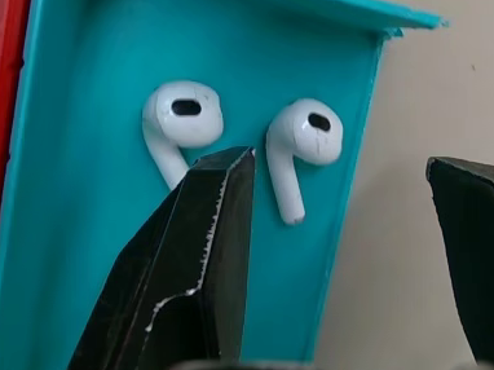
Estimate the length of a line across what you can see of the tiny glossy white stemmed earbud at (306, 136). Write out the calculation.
True span ≈ 2.4 cm
Opposite edges: (274, 193), (324, 105)
Span in the image = sqrt((324 - 274)^2 + (193 - 105)^2) = 101 px
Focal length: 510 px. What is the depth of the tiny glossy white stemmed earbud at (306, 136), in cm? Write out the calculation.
Depth = focal length * true span / span in the image = 510 * 2.4 / 101 = 12.1 cm
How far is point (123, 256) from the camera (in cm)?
6.9
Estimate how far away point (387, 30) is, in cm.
12.0
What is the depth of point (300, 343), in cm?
13.2
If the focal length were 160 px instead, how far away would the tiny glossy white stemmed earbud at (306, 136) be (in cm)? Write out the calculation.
Depth = focal length * true span / span in the image = 160 * 2.4 / 101 = 3.8 cm
